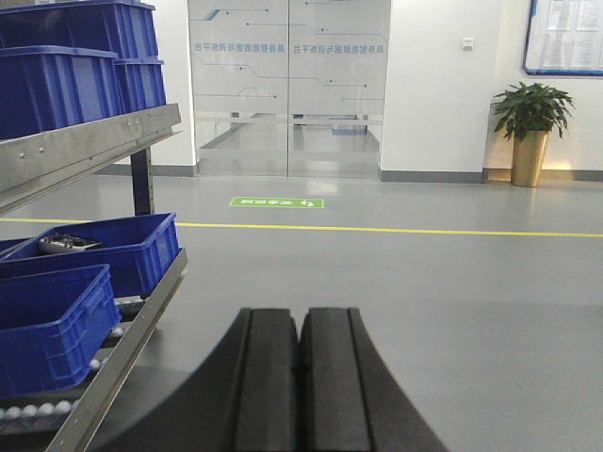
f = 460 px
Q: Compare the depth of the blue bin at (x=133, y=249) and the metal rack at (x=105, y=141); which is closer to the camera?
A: metal rack
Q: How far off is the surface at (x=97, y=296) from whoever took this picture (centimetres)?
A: 112
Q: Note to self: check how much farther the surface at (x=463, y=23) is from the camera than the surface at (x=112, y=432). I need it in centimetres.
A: 271
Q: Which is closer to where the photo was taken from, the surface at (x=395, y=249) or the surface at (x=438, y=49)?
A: surface at (x=395, y=249)
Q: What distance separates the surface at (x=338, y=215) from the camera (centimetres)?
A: 335
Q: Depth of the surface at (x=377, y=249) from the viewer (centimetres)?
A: 271
